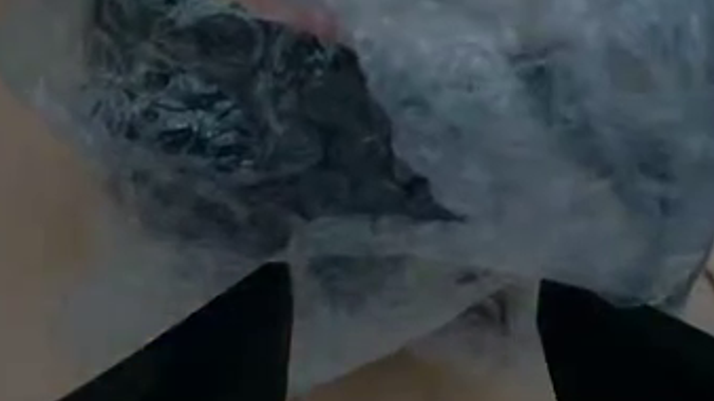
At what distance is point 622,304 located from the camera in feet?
0.29

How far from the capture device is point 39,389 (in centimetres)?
16.6

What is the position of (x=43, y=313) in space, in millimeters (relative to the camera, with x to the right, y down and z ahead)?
(-81, 29, 176)

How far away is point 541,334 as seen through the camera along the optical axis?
0.11m

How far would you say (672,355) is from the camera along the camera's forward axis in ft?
0.24

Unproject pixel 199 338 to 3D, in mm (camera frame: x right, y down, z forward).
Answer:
(-18, 16, 78)

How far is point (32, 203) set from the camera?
19.2cm

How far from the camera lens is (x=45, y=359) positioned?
17.0 cm

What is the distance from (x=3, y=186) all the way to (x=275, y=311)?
138 millimetres

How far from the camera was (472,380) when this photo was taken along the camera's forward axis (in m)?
0.19

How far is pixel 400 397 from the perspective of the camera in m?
0.18

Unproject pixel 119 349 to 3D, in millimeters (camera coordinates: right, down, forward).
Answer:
(-60, 38, 174)

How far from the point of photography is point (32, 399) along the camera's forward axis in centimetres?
16.5
